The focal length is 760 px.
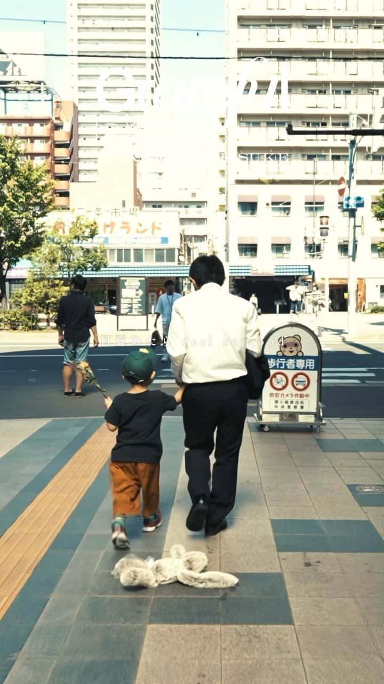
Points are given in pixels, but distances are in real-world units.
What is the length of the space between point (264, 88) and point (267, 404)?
61.4 meters

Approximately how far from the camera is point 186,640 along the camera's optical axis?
129 inches

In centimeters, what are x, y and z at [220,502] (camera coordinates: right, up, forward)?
(17, -97, 464)

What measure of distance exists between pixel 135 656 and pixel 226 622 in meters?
0.51

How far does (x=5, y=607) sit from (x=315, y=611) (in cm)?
149

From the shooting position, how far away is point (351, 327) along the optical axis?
25.9m

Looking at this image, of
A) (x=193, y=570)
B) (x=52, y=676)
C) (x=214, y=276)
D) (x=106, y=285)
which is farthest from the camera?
(x=106, y=285)

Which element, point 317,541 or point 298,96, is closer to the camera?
point 317,541

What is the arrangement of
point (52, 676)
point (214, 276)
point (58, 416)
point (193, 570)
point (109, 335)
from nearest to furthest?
point (52, 676), point (193, 570), point (214, 276), point (58, 416), point (109, 335)

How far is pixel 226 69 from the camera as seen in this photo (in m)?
68.7

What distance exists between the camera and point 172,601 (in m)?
3.76

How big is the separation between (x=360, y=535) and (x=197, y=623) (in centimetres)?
164

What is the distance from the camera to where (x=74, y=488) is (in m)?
5.93

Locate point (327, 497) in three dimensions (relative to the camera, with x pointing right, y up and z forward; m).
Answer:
(1.00, -1.14, 5.61)

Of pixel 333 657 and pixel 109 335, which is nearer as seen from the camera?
pixel 333 657

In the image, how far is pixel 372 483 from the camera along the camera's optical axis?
237 inches

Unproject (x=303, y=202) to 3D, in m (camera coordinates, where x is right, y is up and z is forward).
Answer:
(9.05, 11.30, 62.00)

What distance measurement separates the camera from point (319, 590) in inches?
151

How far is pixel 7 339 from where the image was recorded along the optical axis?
26.5 meters

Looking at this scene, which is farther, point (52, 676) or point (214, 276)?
point (214, 276)

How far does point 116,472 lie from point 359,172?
2473 inches

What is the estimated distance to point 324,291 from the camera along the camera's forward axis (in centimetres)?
6050

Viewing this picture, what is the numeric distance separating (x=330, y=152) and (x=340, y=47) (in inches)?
342
